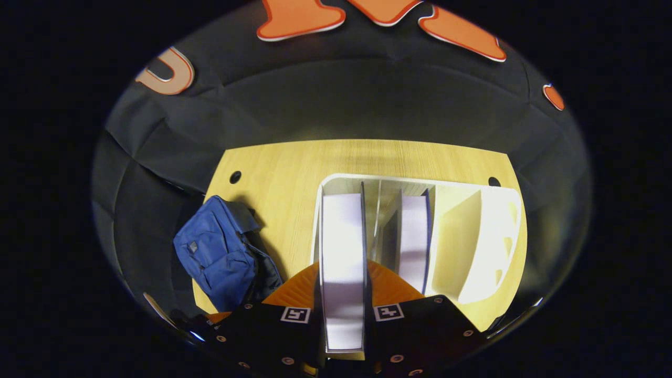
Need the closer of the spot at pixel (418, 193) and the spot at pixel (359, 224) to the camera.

the spot at pixel (359, 224)

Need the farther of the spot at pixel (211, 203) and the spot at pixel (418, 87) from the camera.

the spot at pixel (211, 203)

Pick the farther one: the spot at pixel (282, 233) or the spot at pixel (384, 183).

the spot at pixel (282, 233)

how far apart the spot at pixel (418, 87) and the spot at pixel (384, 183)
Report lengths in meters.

0.219 m

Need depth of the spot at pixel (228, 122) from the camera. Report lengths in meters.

0.375 m

